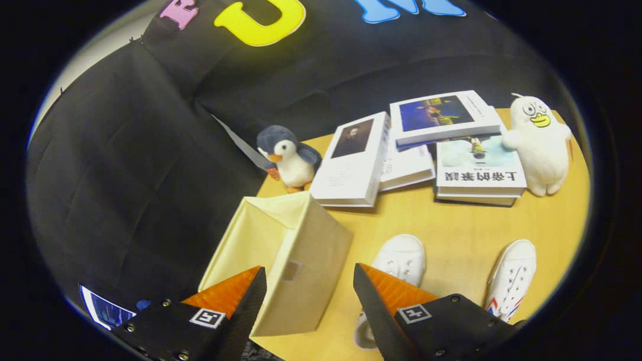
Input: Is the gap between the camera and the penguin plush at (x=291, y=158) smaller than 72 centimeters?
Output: yep
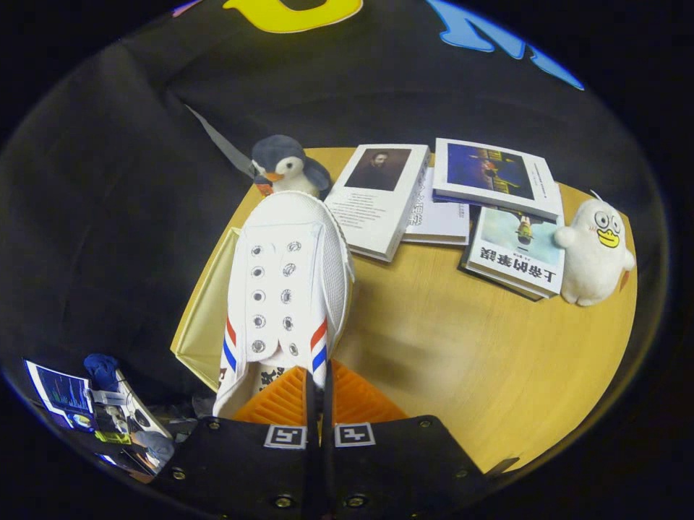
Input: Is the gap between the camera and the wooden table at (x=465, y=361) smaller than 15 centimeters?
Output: nope
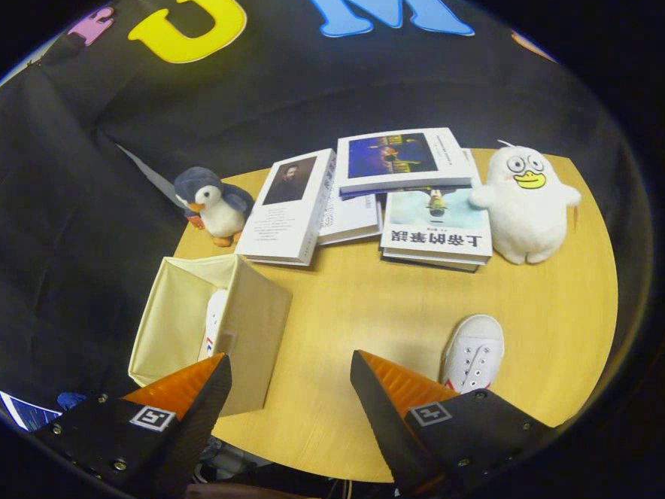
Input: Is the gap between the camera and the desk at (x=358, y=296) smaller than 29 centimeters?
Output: nope
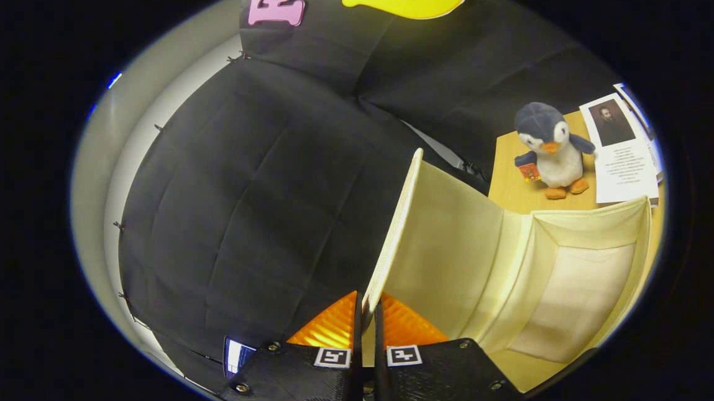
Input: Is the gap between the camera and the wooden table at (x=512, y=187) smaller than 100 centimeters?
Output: yep
